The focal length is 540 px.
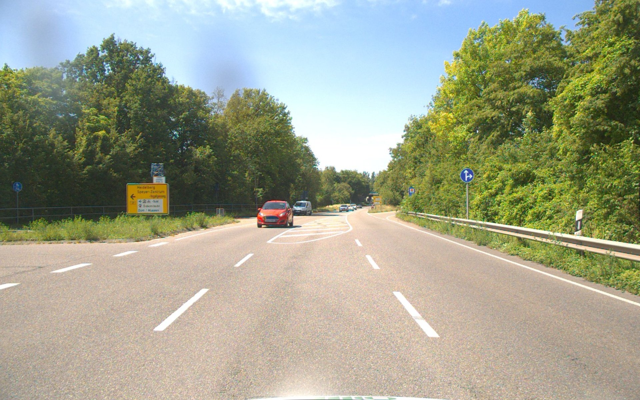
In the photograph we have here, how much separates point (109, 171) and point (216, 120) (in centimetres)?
1887

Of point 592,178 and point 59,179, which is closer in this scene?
point 592,178

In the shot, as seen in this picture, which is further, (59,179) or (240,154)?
(240,154)

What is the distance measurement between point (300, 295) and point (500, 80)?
1000 inches

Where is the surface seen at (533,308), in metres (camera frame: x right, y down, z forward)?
(2.94, 1.50, 7.59)

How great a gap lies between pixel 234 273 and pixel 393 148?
181ft

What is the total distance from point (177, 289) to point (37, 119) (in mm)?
40080

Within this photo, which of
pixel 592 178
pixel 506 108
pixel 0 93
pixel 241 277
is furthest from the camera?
pixel 0 93

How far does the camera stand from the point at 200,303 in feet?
25.2

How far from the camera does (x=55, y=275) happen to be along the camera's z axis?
34.4 ft

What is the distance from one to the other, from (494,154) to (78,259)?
842 inches

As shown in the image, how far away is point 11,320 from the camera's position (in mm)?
6532

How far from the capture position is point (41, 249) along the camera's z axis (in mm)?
16474

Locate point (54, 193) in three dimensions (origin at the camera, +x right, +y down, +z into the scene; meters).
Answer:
(-18.76, -0.20, 37.25)

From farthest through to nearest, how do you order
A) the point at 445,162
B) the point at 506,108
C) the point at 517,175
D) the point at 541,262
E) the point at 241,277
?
the point at 445,162
the point at 506,108
the point at 517,175
the point at 541,262
the point at 241,277

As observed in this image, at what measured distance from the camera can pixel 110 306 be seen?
24.3 ft

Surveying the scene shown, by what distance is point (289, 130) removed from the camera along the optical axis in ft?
232

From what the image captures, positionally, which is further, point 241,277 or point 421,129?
point 421,129

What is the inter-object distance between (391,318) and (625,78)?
1281cm

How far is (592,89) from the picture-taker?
55.9 feet

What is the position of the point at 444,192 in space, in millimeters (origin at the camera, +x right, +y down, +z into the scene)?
(7457, -262, 33710)

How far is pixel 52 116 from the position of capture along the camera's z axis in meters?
39.2

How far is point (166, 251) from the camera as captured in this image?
50.7ft
